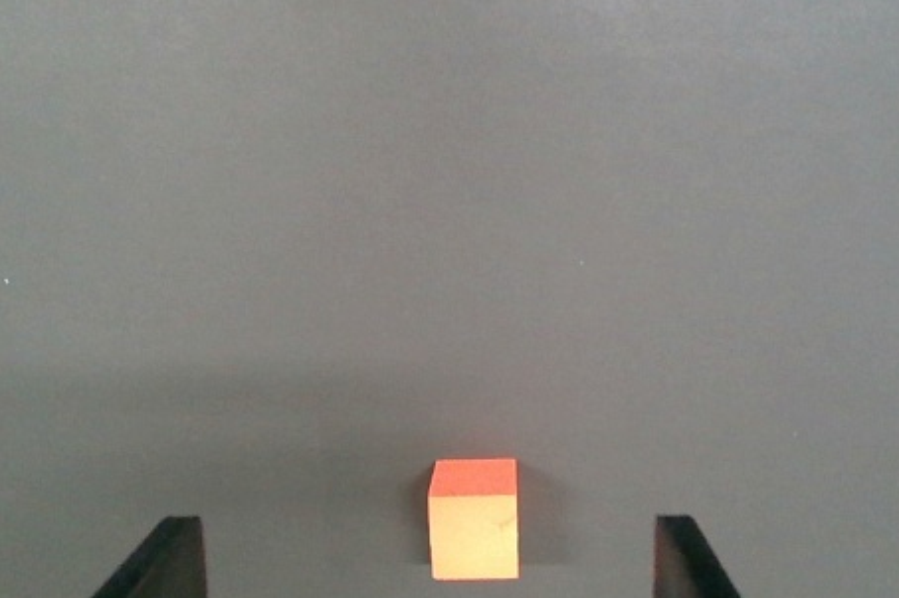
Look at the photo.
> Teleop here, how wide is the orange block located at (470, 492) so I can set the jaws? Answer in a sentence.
That'd be about 6.1 cm.
